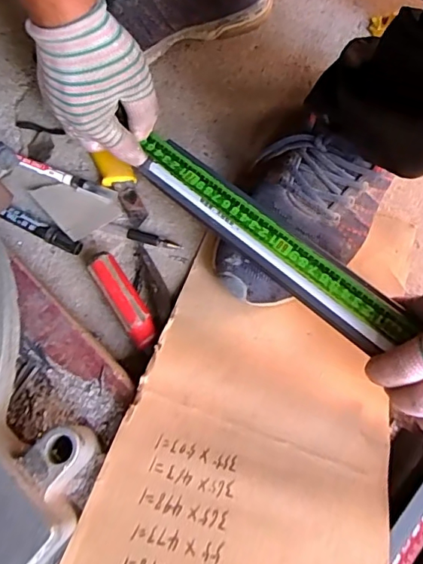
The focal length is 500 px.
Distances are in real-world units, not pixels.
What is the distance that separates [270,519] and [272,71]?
1.439ft

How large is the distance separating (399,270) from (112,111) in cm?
29.5

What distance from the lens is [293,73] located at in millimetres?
548

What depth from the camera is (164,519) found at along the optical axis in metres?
0.35

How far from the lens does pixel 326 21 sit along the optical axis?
1.888 ft

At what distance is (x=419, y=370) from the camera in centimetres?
34.1

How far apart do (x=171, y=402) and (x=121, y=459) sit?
5.0 cm

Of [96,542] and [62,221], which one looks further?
[62,221]

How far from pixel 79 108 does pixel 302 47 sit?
320 millimetres

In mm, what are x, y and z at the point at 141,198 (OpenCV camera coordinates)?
(-68, -85, 486)

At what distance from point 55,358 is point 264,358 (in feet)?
0.54

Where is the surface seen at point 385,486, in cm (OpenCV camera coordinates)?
(12.2, 13.6, 38.0)

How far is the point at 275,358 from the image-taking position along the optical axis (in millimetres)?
429

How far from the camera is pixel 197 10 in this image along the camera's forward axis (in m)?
0.51

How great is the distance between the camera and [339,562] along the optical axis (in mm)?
347

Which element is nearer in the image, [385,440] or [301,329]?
[385,440]

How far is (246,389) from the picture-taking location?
1.335 feet

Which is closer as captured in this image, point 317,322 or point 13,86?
point 317,322

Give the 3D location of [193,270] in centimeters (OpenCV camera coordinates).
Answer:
(-1.6, -1.4, 45.9)

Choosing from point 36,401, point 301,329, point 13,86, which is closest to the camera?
point 36,401

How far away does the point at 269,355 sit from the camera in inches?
16.91

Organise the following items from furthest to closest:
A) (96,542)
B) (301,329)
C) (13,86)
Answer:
(13,86) → (301,329) → (96,542)

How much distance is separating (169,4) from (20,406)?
405 millimetres
